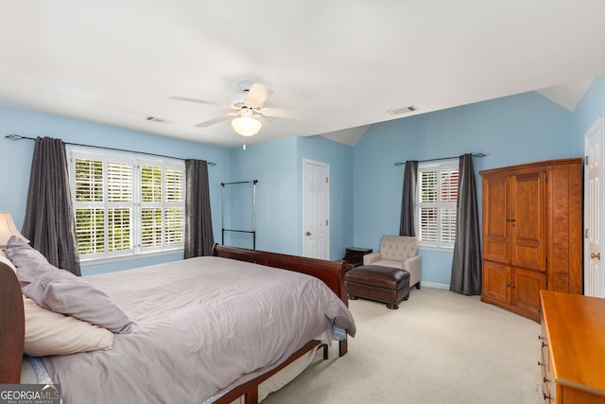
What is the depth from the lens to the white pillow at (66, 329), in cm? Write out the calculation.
Edge pixels: (24, 310), (112, 346)
Actual size parallel to the image plane ≈ 40.5 cm
Size in pixels = √((112 − 24)² + (346 − 310)²) = 95 px
Focal length ≈ 280 px
Depth = focal length × actual size ÷ size in pixels = 280 × 40.5 ÷ 95 = 119.4 cm
